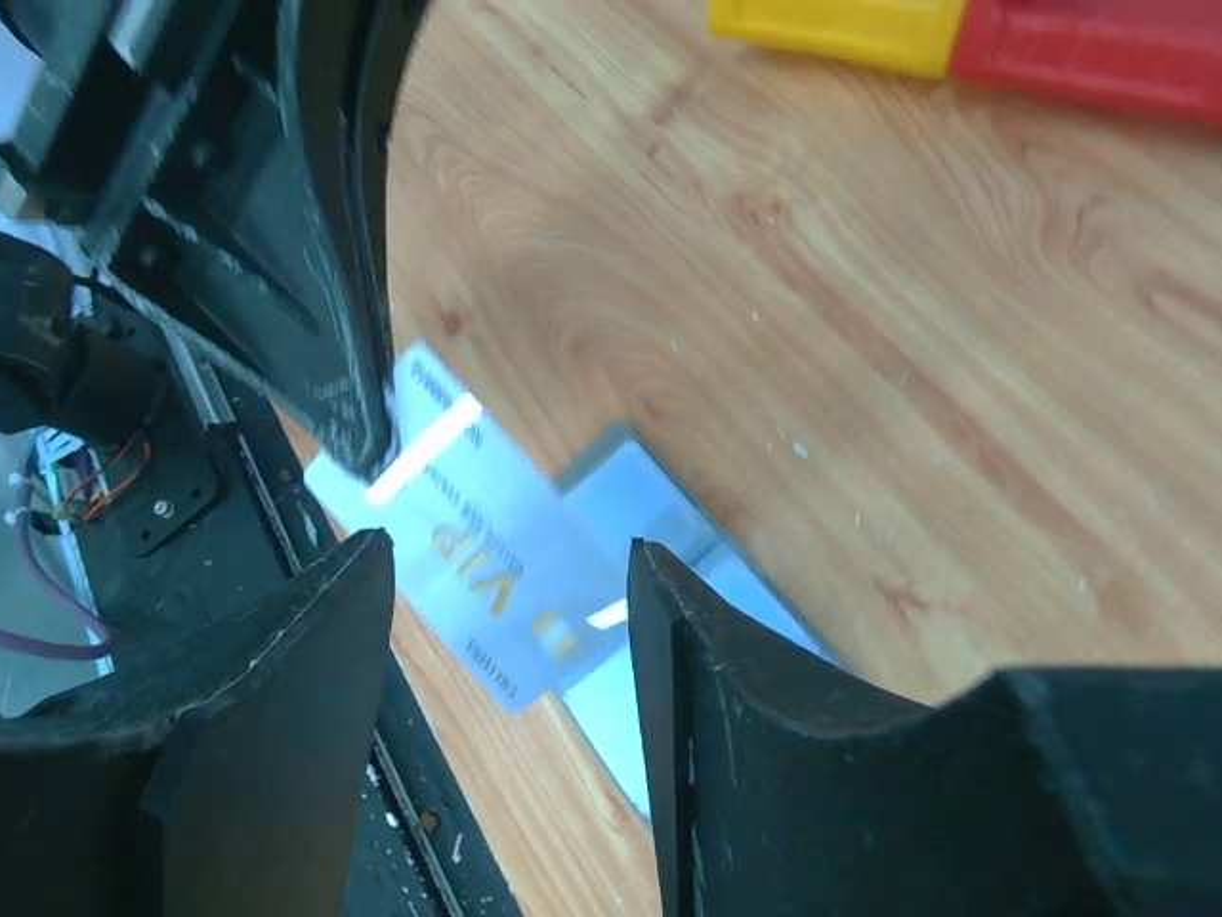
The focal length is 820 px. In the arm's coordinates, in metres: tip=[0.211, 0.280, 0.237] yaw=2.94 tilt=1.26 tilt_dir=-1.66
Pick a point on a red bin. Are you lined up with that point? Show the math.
Red bin: at (1207, 62)
Spot straight below the gripper: (600, 608)
Error right in the picture ≈ 0.211 m
Error up in the picture ≈ 0.208 m
Picture right, in the arm's axes = (cos(yaw), sin(yaw)) = (cos(2.94), sin(2.94)) = (-0.980, 0.200)
Picture up, in the arm's axes = (-sin(yaw), cos(yaw)) = (-0.200, -0.980)
Move = error right × picture right + error up × picture up = 0.211 × (-0.980, 0.200) + 0.208 × (-0.200, -0.980) = (-0.248, -0.162) m
Goal = tip + move = (0.211, 0.280) + (-0.248, -0.162) = (-0.037, 0.118) m
Distance to move = √((-0.248)² + (-0.162)²) = 0.296 m
Lined up (within 0.02 m)? 0.296 ≥ 0.02, so no
